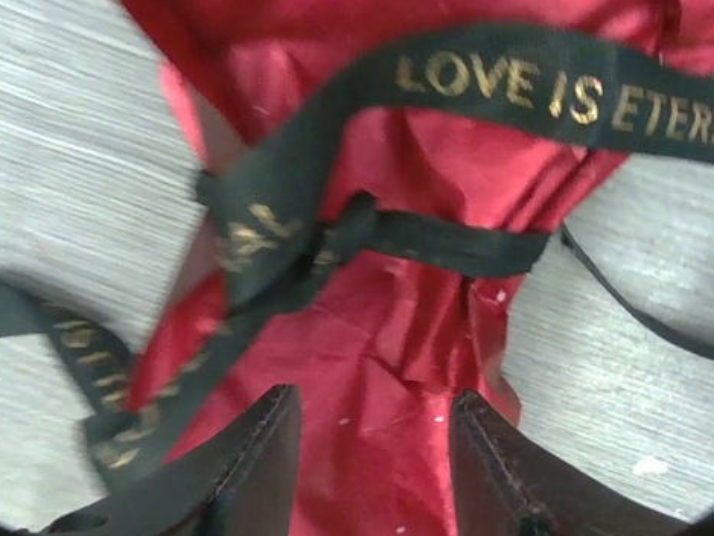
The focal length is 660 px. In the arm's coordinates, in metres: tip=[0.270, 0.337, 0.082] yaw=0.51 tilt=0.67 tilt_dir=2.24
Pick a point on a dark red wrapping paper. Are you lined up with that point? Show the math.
Dark red wrapping paper: at (259, 19)
Going straight down, the gripper lands at: (390, 357)
Error right in the image ≈ -0.029 m
Error up in the image ≈ 0.087 m
Image right, in the arm's axes = (cos(yaw), sin(yaw)) = (cos(0.51), sin(0.51)) = (0.873, 0.488)
Image up, in the arm's axes = (-sin(yaw), cos(yaw)) = (-0.488, 0.873)
Move = error right × image right + error up × image up = -0.029 × (0.873, 0.488) + 0.087 × (-0.488, 0.873) = (-0.068, 0.062) m
New position = tip + move = (0.270, 0.337) + (-0.068, 0.062) = (0.202, 0.399) m
Distance to move = √((-0.068)² + 0.062²) = 0.092 m
Lined up (within 0.02 m)? 0.092 ≥ 0.02, so no
